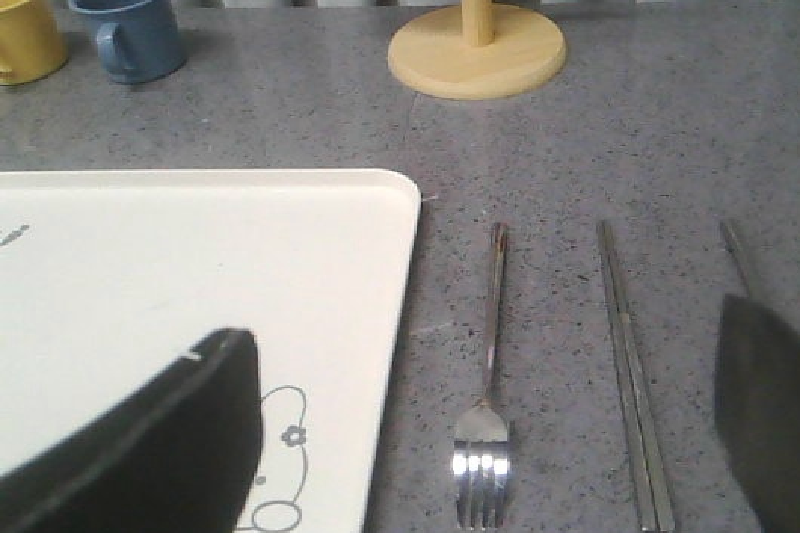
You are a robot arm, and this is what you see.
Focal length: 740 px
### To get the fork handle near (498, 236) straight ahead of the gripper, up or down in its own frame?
down

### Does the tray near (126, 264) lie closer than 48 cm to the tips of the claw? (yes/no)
yes

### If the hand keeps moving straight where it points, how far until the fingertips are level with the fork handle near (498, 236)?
0.300 m

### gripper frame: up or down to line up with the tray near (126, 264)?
down

